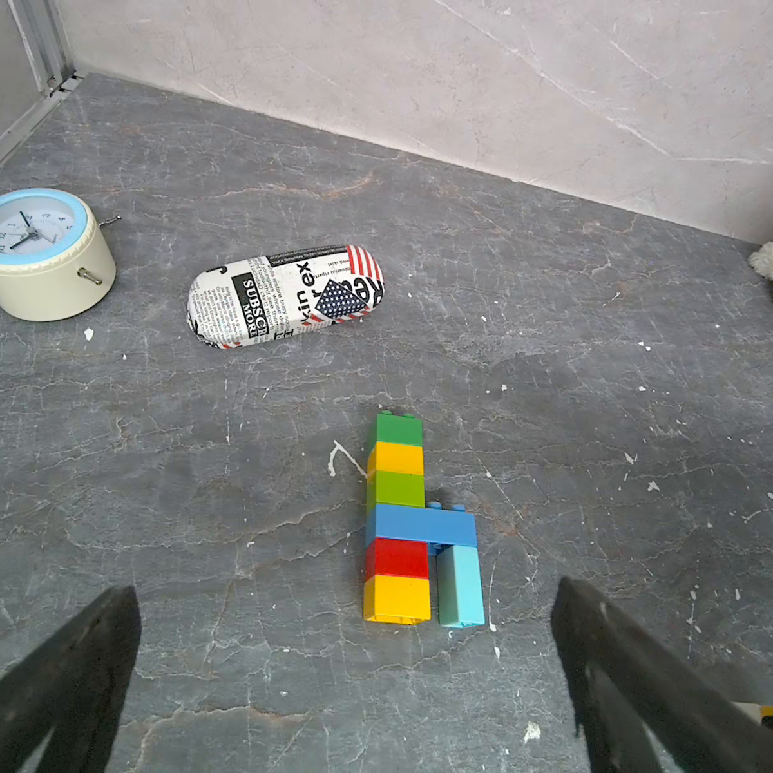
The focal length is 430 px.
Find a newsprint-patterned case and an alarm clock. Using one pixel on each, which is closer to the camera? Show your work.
Newsprint-patterned case: at (285, 294), depth: about 33.0 cm
Alarm clock: at (31, 254), depth: about 28.6 cm
Comparison: 28.6 < 33.0
Answer: alarm clock
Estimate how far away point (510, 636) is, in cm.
26.9
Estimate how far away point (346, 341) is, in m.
0.36
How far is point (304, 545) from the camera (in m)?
0.27
